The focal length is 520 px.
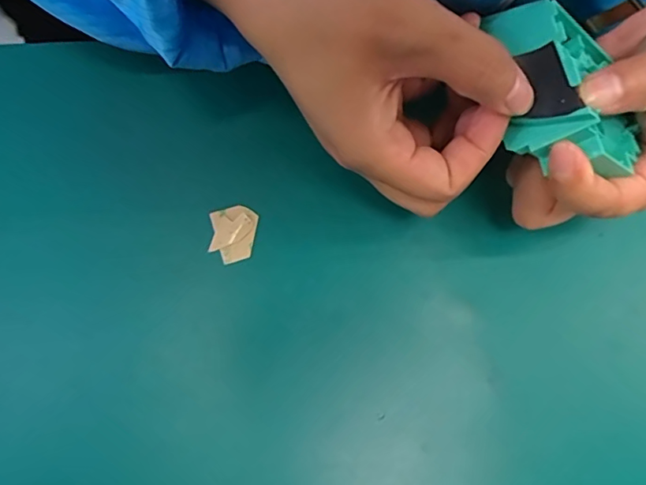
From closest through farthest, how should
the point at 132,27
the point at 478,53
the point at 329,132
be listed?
the point at 478,53 < the point at 329,132 < the point at 132,27

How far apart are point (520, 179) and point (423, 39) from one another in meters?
0.098

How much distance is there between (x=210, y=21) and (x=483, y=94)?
135 millimetres

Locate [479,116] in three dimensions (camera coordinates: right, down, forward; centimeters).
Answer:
(6.3, -5.1, 21.0)

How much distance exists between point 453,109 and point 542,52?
4.7cm

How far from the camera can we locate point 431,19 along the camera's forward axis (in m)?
0.177

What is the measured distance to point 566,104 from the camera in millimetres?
195

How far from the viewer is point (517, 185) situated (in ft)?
0.816

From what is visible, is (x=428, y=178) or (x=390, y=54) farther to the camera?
(x=428, y=178)

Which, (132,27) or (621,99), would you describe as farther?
(132,27)

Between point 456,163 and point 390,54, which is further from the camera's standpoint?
point 456,163

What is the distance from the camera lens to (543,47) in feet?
0.670

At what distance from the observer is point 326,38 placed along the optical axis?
0.601 ft

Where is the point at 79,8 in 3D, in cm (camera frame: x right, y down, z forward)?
(-12.3, -11.8, 25.8)

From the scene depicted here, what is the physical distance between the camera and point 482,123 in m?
0.210

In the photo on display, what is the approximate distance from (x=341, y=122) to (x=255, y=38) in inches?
1.85

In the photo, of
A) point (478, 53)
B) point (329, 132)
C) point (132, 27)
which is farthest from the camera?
point (132, 27)

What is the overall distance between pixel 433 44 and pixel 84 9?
0.184 meters

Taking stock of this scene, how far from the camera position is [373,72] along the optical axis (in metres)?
0.188

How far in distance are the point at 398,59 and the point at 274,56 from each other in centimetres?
4.8

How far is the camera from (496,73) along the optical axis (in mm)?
185

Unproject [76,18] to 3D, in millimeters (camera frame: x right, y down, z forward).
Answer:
(-123, -112, 257)

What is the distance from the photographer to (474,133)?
0.212 metres
